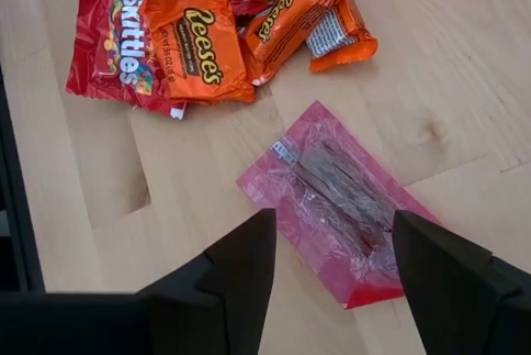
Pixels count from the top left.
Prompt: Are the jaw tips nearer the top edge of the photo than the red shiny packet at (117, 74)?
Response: no

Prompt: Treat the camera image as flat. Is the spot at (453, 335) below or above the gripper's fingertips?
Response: below

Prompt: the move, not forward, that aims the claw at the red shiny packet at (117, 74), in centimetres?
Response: 12.6 left, 2.9 up

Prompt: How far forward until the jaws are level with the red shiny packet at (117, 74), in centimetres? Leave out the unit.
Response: 12.4

